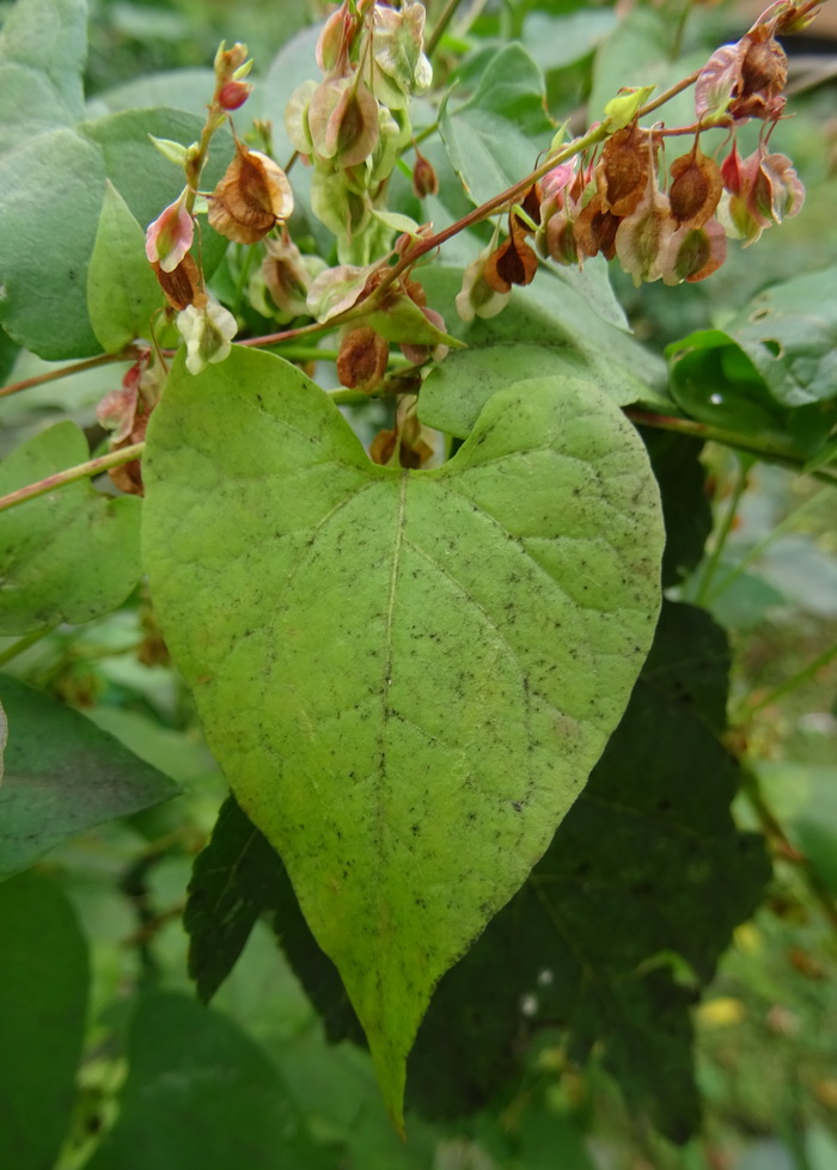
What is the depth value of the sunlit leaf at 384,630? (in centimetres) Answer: 10.2 cm.
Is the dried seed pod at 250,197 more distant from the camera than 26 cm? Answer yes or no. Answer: No.
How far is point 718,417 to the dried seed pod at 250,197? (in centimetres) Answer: 6.1 cm.
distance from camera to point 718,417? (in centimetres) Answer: 13.7 cm.
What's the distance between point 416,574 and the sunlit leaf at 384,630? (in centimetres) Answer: 0.6 cm.
